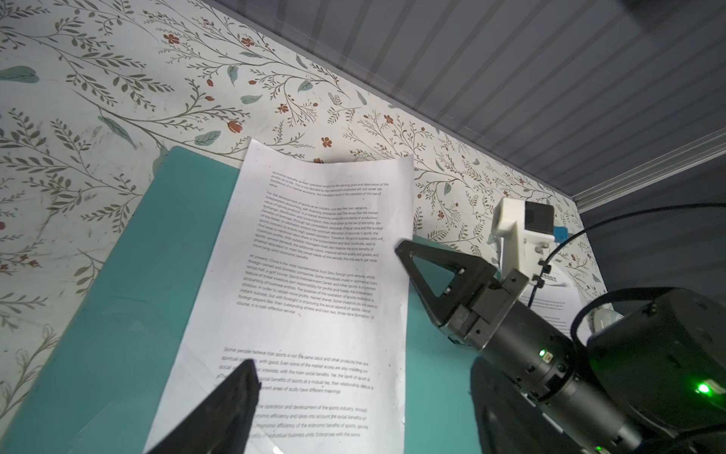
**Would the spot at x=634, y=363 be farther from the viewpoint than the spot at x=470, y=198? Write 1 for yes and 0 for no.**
0

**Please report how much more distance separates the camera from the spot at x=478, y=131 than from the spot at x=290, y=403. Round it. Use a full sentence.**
Compared with the spot at x=290, y=403, the spot at x=478, y=131 is farther from the lens by 35 centimeters.

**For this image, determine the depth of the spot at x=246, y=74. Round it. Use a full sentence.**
The scene depth at the spot at x=246, y=74 is 34 centimeters.

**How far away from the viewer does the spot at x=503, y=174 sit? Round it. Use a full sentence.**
From where the picture was taken, the spot at x=503, y=174 is about 57 centimeters away.

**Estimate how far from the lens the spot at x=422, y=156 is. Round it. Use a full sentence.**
Seen from the camera, the spot at x=422, y=156 lies at a depth of 46 centimeters.

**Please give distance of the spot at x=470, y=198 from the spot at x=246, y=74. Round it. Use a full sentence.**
The distance from the spot at x=470, y=198 to the spot at x=246, y=74 is 41 centimeters.

